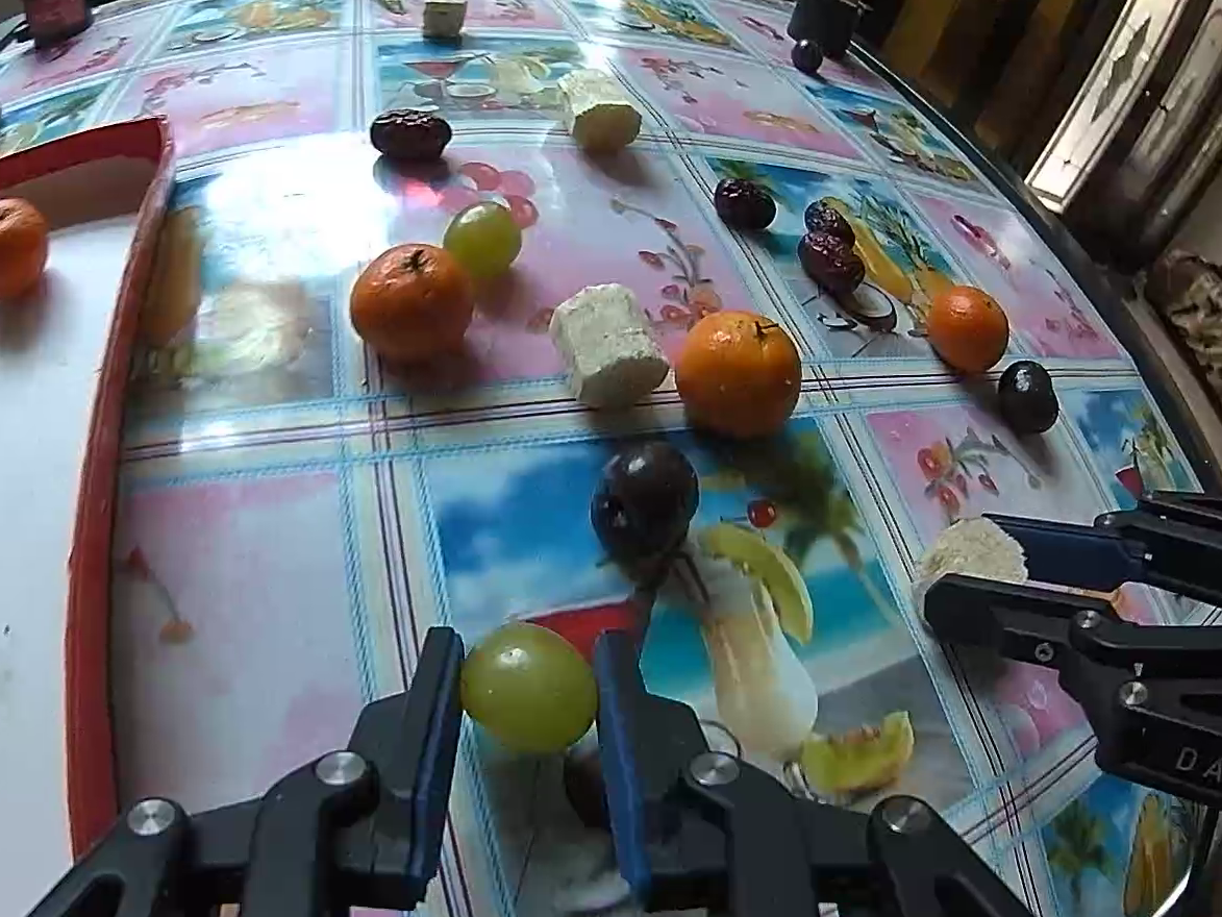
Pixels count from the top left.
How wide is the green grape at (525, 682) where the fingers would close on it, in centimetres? 2.5cm
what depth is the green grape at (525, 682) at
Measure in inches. 4.2in
